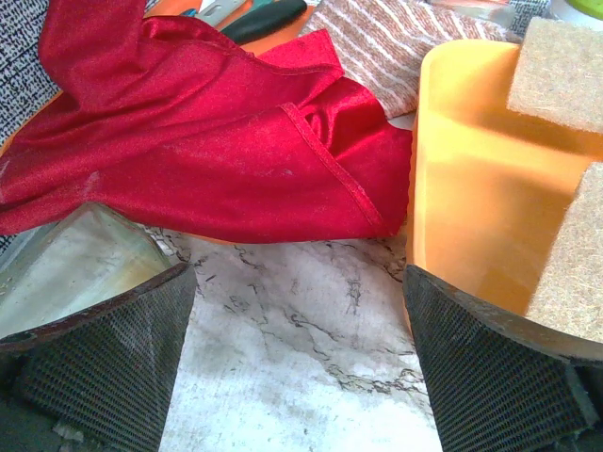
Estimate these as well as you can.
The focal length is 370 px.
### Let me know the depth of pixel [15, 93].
Roughly 27.5 centimeters.

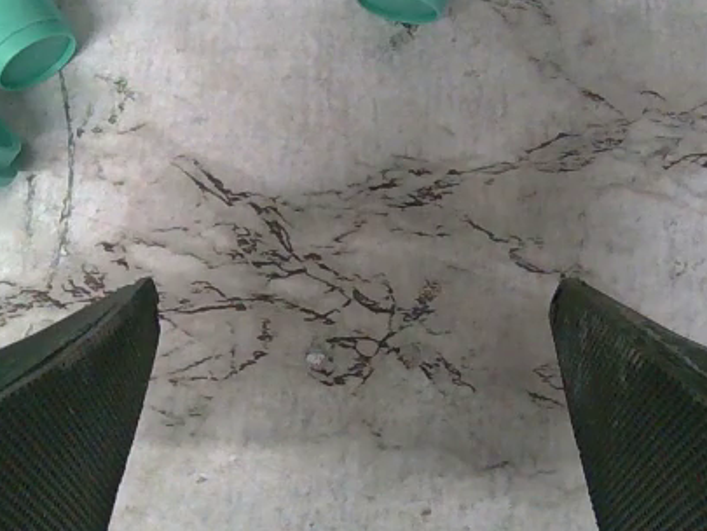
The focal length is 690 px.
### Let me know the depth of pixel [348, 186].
Roughly 18.4 centimeters.

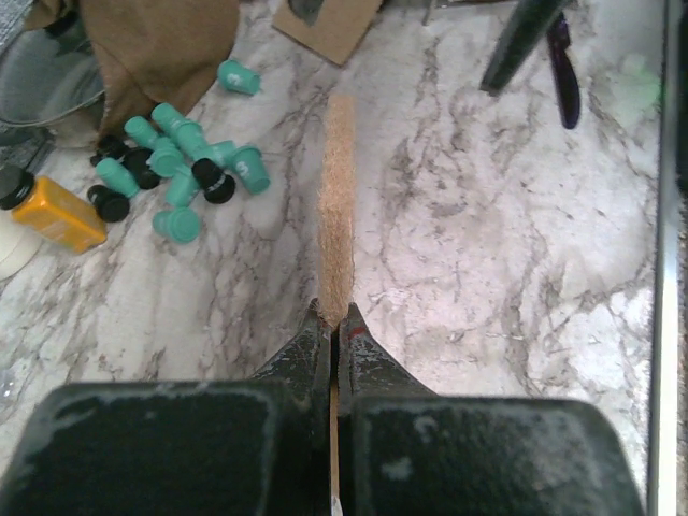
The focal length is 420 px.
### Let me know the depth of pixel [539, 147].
Roughly 37.2 centimeters.

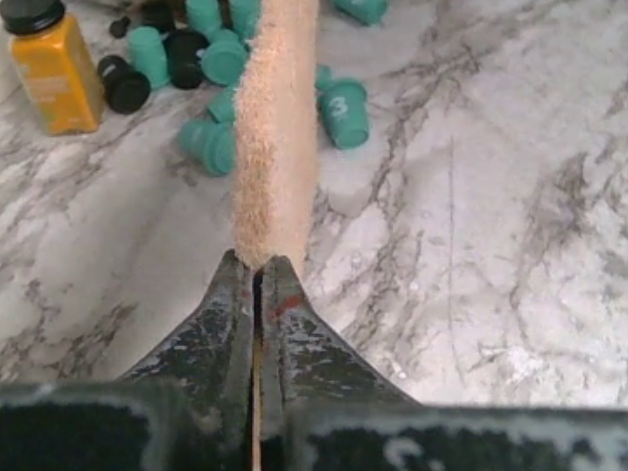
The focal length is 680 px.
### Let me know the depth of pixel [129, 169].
Roughly 47.7 centimeters.

